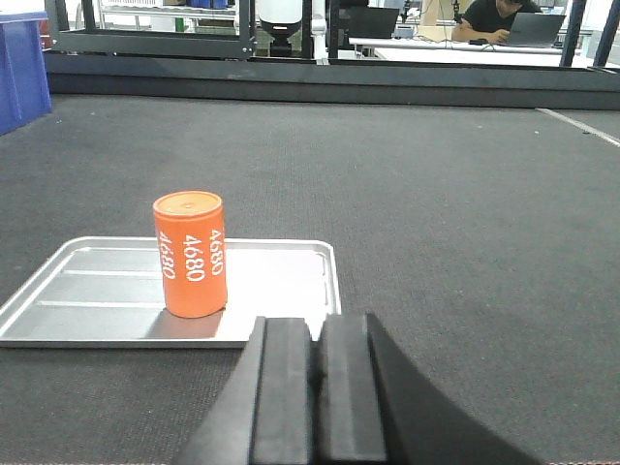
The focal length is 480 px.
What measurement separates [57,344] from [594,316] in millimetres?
380

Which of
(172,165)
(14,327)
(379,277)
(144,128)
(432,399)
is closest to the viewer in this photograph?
(432,399)

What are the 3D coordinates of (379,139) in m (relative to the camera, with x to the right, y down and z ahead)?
(0.113, -0.125, 0.788)

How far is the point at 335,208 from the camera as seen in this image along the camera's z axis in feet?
1.742

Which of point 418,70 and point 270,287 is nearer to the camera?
point 270,287

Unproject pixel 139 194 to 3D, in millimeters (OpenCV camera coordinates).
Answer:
(-195, -25, 547)

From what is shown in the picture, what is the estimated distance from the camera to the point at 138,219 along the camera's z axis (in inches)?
19.20

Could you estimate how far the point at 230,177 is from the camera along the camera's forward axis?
60.6 cm

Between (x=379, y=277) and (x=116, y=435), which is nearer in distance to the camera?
(x=116, y=435)

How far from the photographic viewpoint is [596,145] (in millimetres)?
787

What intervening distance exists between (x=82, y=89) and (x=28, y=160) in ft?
1.476

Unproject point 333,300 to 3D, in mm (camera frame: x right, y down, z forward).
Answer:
(18, 65, 364)

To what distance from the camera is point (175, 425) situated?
0.257m

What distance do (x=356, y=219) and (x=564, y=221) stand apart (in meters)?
0.224

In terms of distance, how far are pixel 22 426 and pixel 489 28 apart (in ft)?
11.973

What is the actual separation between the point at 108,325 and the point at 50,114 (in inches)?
26.24

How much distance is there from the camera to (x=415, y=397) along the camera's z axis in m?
0.081

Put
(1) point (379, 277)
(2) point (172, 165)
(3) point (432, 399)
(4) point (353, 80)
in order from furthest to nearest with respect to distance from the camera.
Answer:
(4) point (353, 80) → (2) point (172, 165) → (1) point (379, 277) → (3) point (432, 399)

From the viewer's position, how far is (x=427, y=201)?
0.556 metres

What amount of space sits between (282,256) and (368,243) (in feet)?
0.291

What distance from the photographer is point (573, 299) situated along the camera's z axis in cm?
38.3

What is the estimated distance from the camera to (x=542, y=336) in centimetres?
34.0

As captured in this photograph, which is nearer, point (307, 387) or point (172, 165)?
point (307, 387)
